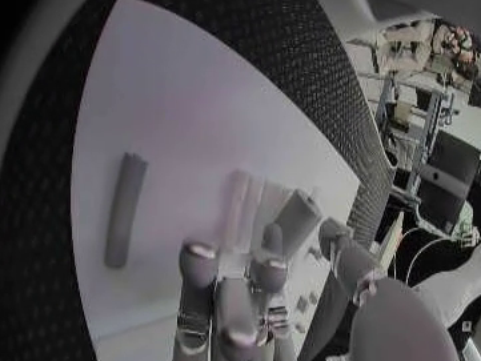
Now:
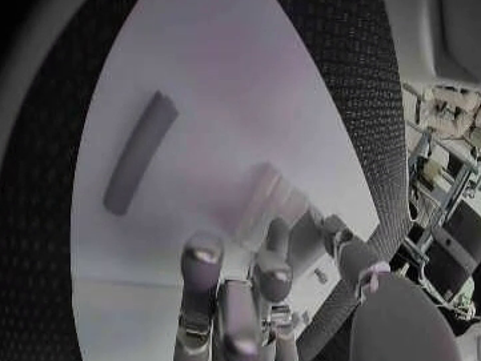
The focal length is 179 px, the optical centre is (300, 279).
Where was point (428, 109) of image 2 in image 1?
[384, 55]
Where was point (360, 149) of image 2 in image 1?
[320, 122]
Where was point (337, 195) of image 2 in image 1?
[310, 172]
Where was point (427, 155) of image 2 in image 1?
[394, 99]
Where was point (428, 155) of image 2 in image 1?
[395, 98]
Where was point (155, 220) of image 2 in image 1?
[153, 260]
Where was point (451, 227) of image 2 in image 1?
[435, 160]
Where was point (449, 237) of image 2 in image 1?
[436, 171]
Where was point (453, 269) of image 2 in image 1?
[447, 201]
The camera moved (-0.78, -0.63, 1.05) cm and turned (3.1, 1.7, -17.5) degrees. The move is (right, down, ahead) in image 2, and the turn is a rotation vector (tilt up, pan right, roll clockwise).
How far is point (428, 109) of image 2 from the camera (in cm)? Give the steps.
Same point in image 1: (384, 55)
Lens distortion: too large to triangulate
Depth ≈ 146.6 cm
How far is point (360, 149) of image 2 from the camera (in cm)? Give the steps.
Same point in image 1: (320, 122)
Lens distortion: too large to triangulate
Depth ≈ 17.1 cm
